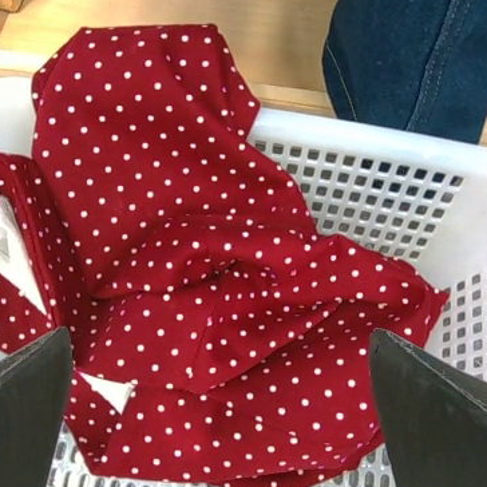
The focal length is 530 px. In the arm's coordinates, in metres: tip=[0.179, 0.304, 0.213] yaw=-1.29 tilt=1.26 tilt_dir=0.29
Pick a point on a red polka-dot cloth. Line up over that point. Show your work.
Red polka-dot cloth: at (202, 284)
Spot straight below the gripper: (228, 410)
Gap right in the image ≈ -0.013 m
Gap up in the image ≈ 0.061 m
Image right, in the arm's axes = (cos(yaw), sin(yaw)) = (cos(-1.29), sin(-1.29)) = (0.277, -0.961)
Image up, in the arm's axes = (-sin(yaw), cos(yaw)) = (0.961, 0.277)
Move = gap right · image right + gap up · image up = -0.013 · (0.277, -0.961) + 0.061 · (0.961, 0.277) = (0.055, 0.029) m
New position = tip + move = (0.179, 0.304) + (0.055, 0.029) = (0.234, 0.333) m
Distance to move = √(0.055² + 0.029²) = 0.062 m
Lined up before moving (within 0.02 m)? 0.062 ≥ 0.02, so no
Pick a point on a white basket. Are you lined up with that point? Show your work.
White basket: at (430, 177)
Spot straight below the gripper: (228, 410)
Gap right in the image ≈ 0.117 m
Gap up in the image ≈ 0.127 m
Image right, in the arm's axes = (cos(yaw), sin(yaw)) = (cos(-1.29), sin(-1.29)) = (0.277, -0.961)
Image up, in the arm's axes = (-sin(yaw), cos(yaw)) = (0.961, 0.277)
Move = gap right · image right + gap up · image up = 0.117 · (0.277, -0.961) + 0.127 · (0.961, 0.277) = (0.154, -0.077) m
New position = tip + move = (0.179, 0.304) + (0.154, -0.077) = (0.333, 0.227) m
Distance to move = √(0.154² + (-0.077)²) = 0.172 m
Lined up (within 0.02 m)? 0.172 ≥ 0.02, so no
